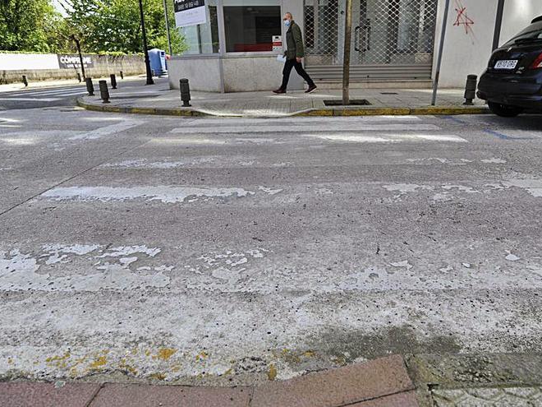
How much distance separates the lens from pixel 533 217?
3.30 meters

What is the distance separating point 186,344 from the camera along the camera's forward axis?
1.98 meters

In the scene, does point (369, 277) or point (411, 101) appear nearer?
point (369, 277)

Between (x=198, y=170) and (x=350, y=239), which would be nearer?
(x=350, y=239)

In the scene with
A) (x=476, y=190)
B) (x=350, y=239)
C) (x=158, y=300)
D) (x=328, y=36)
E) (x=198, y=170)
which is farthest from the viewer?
(x=328, y=36)

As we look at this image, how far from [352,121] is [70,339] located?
7313 mm

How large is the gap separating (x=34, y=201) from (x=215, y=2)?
36.8 ft

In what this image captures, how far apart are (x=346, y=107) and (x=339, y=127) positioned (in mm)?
2198

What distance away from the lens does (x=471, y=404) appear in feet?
5.10

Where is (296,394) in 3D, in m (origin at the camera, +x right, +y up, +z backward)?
(0.10, -0.74, -1.67)

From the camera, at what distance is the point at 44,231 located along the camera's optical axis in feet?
11.1

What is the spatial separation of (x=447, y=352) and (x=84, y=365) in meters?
1.58

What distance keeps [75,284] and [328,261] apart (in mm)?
1527

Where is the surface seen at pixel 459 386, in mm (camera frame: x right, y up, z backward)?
(737, -712, -1642)

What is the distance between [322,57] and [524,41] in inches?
309

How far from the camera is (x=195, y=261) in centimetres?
279

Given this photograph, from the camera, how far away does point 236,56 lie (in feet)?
44.5

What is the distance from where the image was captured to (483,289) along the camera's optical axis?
2321 millimetres

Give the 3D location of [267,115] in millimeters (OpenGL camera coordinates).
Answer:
(-74, 1928, -9411)

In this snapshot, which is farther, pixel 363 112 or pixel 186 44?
pixel 186 44

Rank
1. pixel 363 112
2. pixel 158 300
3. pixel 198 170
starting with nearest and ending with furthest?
1. pixel 158 300
2. pixel 198 170
3. pixel 363 112

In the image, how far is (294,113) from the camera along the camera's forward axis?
31.0ft

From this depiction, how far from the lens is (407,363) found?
1.77 metres
